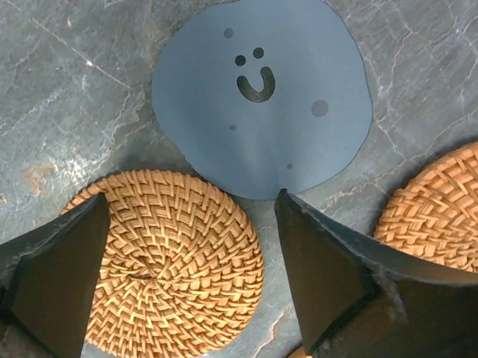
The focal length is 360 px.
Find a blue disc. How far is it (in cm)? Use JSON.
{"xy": [262, 97], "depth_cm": 14.7}
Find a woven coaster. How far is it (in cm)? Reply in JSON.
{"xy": [181, 270], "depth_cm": 15.8}
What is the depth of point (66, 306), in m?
0.101
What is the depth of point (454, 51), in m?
0.142
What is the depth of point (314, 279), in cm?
10.3
